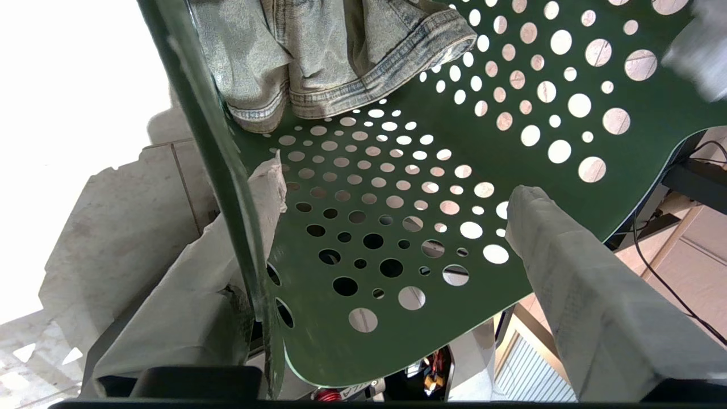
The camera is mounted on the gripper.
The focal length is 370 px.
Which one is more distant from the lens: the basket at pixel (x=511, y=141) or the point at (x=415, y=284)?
basket at pixel (x=511, y=141)

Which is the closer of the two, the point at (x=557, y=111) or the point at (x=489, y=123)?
point at (x=557, y=111)

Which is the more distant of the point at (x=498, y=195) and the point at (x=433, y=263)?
point at (x=498, y=195)

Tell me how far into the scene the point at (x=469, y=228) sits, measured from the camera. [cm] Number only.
25.1

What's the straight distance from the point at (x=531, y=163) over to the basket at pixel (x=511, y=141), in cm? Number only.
2.4

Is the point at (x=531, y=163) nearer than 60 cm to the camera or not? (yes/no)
Yes.

